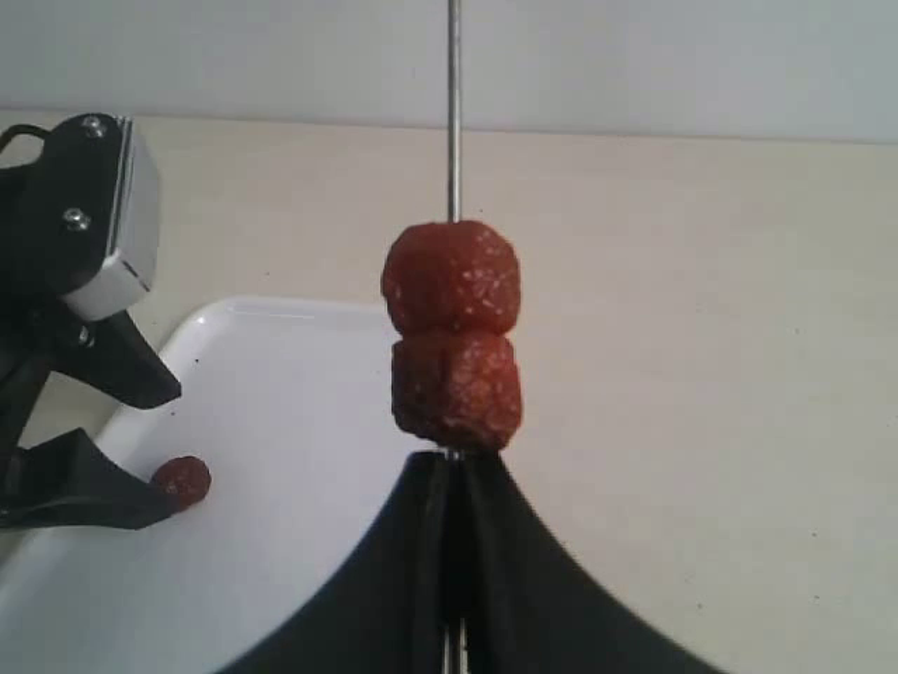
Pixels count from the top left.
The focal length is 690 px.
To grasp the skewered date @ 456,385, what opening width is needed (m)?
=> My estimate is 0.021 m.
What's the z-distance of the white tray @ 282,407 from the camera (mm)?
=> The white tray @ 282,407 sits about 354 mm away.
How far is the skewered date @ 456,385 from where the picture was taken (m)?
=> Maybe 0.104 m.
